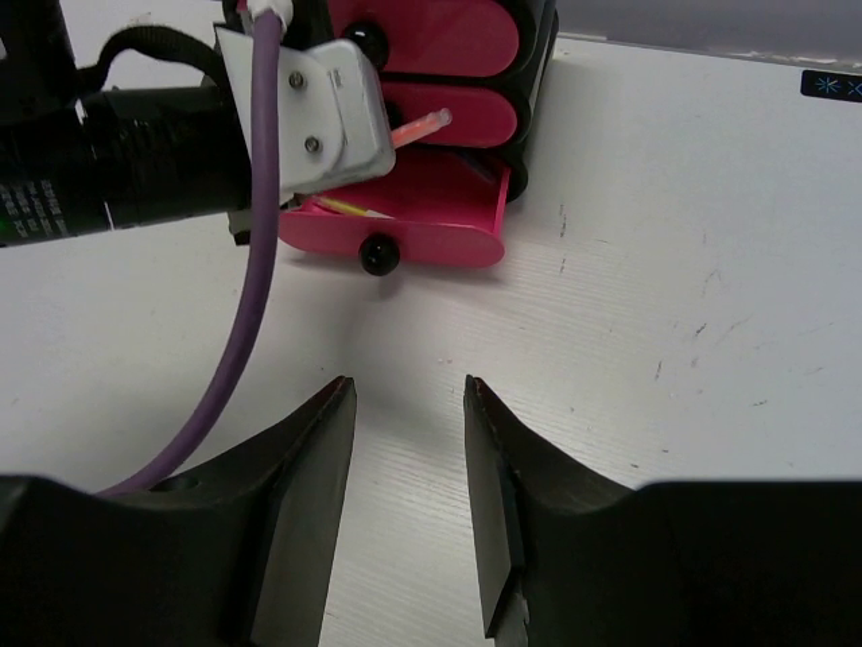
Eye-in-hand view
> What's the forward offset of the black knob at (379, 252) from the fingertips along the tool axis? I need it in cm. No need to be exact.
around 20 cm
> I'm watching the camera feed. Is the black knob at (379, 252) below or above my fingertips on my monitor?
above
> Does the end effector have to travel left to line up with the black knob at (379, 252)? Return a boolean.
true
